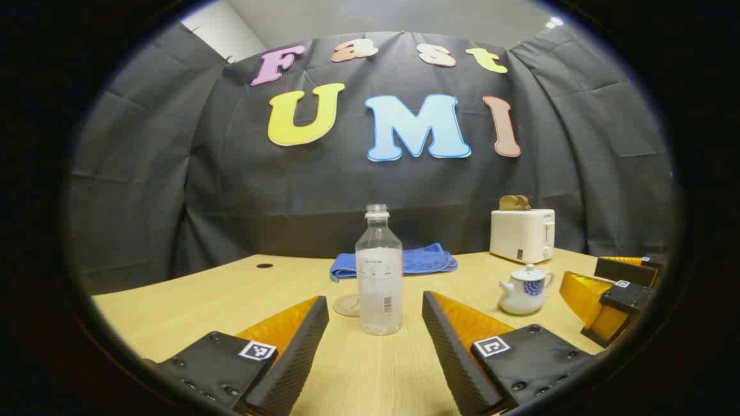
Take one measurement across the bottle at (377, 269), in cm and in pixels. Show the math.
True size: about 5.9 cm
Edge pixels: (356, 270), (402, 268)
Apparent size = sqrt((402 - 356)^2 + (270 - 268)^2) = 46 px
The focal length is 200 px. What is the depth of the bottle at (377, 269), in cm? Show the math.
Distance from the camera = focal length * true size / apparent size = 200 * 5.9 / 46 = 25.7 cm
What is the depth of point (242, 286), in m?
0.418
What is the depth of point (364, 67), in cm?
72.5
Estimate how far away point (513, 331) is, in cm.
6.3
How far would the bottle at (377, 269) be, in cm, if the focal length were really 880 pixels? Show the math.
Distance from the camera = focal length * true size / apparent size = 880 * 5.9 / 46 = 112.9 cm
